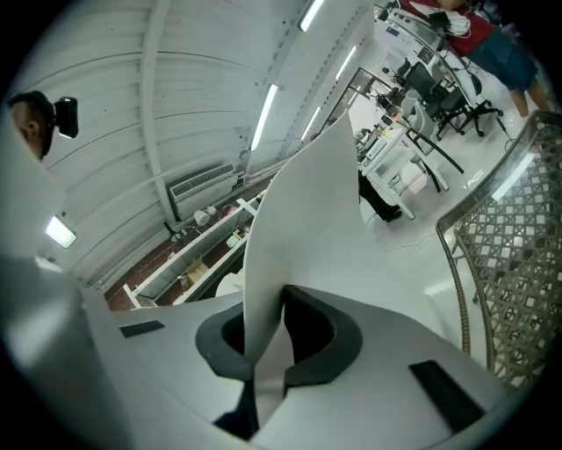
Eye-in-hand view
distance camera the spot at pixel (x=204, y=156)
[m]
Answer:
2.034
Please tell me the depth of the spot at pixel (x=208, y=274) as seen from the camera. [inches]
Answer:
57.1
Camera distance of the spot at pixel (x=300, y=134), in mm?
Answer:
4097
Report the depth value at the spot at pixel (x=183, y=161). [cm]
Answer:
173.1
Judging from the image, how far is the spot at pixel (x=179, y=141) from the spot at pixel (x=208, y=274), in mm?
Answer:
1875
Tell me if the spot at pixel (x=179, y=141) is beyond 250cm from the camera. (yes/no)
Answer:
no
